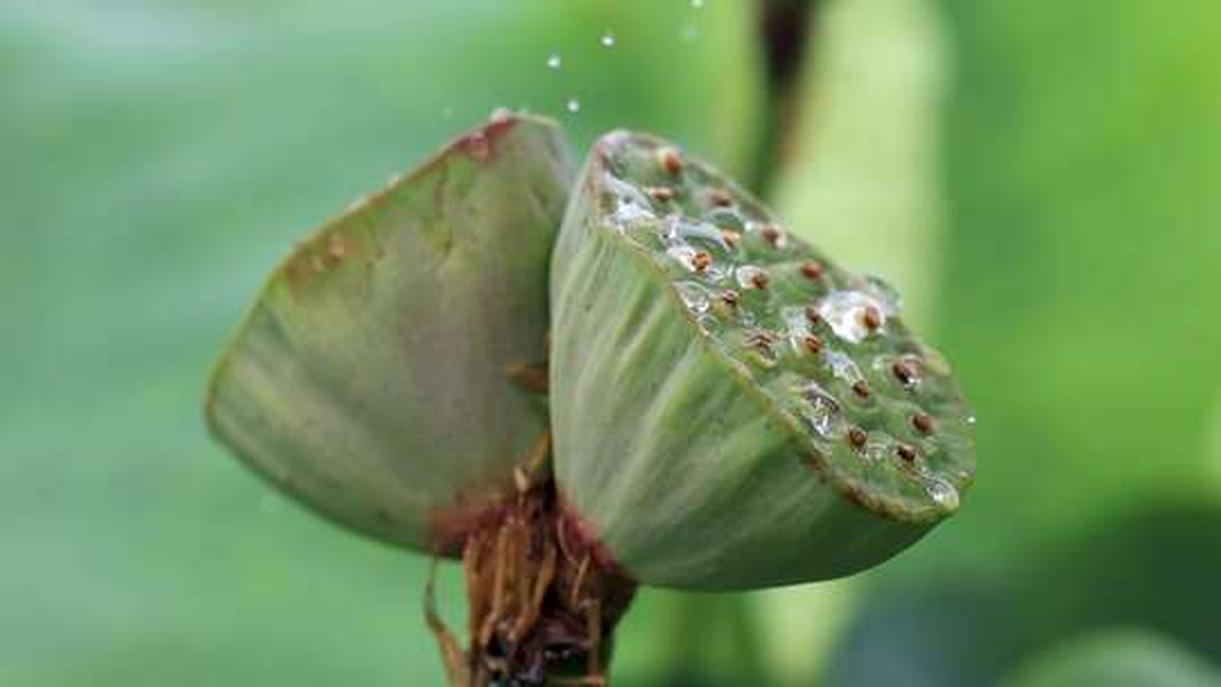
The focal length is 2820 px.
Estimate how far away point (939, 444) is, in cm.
43.0
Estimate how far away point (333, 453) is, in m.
0.468
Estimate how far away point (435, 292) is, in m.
0.453
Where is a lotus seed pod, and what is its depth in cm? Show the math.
Position in the image: (733, 387)
Edges: (570, 206), (887, 554)
Apparent span = sqrt((887 - 570)^2 + (554 - 206)^2) = 471 px
True span: about 7.0 cm
Distance = focal length * true span / apparent span = 2820 * 7.0 / 471 = 41.9 cm
